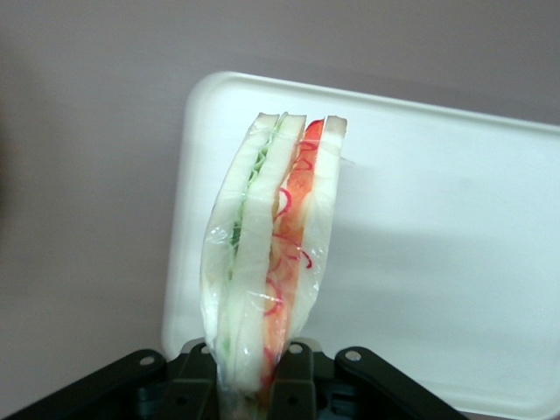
- Where in the image do you see the tray, and how far from the camera (in metres)?
= <455, 220>, 0.30 m
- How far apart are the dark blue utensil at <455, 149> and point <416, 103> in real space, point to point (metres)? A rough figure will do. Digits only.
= Not in the image.
